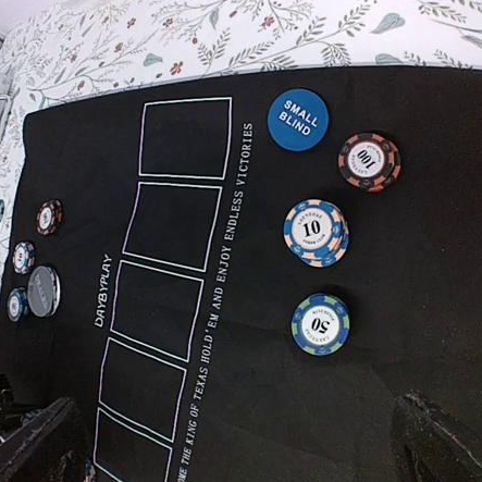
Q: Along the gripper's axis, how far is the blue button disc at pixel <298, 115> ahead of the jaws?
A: 0.220 meters.
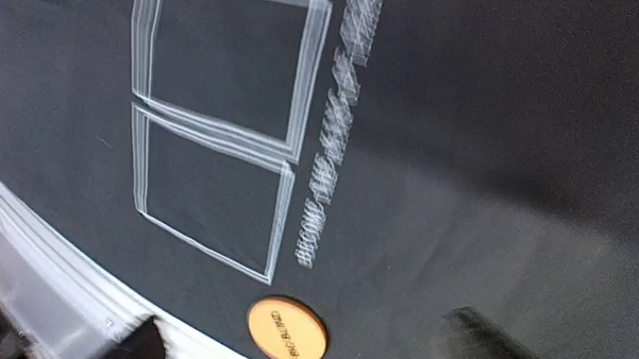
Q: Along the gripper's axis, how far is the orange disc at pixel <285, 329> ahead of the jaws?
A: 0.077 meters.
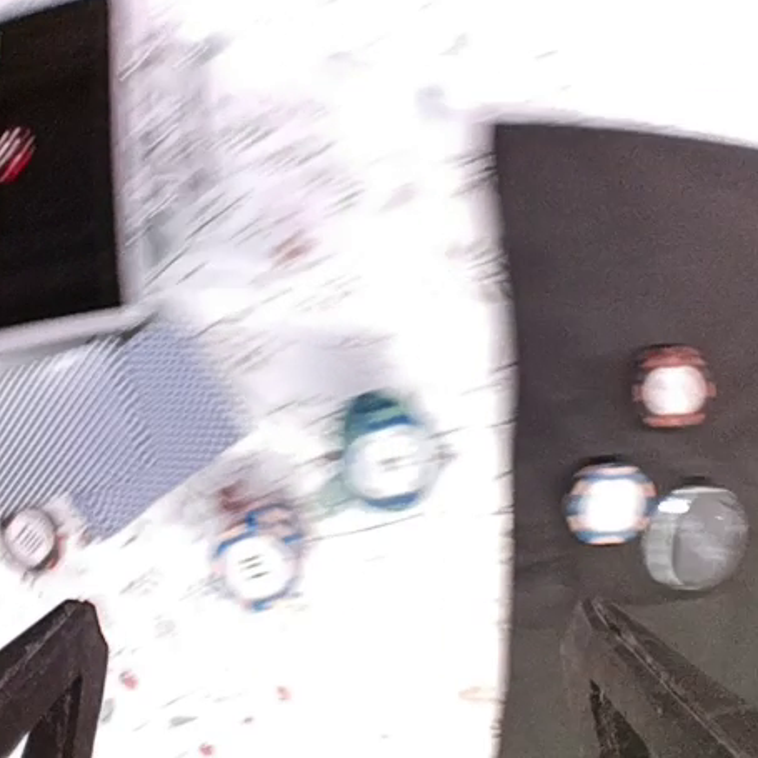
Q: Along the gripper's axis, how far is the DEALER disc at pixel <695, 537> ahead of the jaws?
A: 0.129 meters.
